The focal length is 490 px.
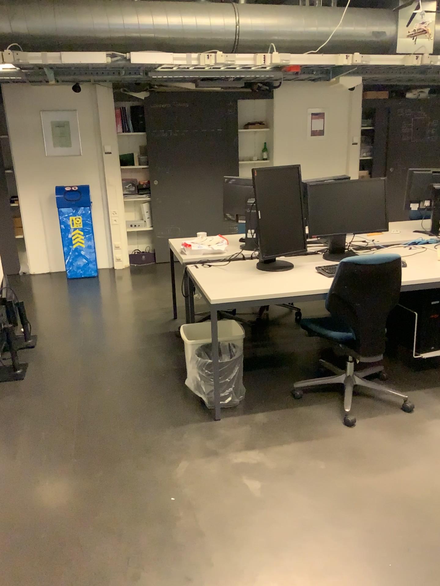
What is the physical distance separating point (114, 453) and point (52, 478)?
318 mm

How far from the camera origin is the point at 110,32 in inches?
159

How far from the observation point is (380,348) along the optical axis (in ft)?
9.07

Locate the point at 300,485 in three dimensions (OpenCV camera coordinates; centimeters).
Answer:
(37, 91, 222)

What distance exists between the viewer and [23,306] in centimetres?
436

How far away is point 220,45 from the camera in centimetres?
427

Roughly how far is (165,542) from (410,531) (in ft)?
3.20

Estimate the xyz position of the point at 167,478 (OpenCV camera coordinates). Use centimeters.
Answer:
(-24, 91, 230)

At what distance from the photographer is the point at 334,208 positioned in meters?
3.23

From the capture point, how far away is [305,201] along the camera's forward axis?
10.4 ft

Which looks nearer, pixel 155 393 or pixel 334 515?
pixel 334 515

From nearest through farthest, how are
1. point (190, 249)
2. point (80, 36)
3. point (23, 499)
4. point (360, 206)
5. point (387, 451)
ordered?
point (23, 499), point (387, 451), point (360, 206), point (190, 249), point (80, 36)

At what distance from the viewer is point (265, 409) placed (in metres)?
2.88

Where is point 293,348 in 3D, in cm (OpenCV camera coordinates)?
(57, 47, 372)

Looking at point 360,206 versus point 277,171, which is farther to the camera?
point 360,206

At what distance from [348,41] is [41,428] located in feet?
13.0

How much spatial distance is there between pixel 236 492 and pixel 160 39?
366cm

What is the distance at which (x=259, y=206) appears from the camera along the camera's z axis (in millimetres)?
2920

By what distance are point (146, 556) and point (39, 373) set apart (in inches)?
74.0

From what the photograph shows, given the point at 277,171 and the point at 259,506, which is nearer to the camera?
the point at 259,506

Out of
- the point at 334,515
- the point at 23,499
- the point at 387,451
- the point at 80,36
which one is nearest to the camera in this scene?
the point at 334,515

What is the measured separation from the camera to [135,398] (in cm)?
303

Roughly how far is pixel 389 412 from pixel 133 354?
185 cm
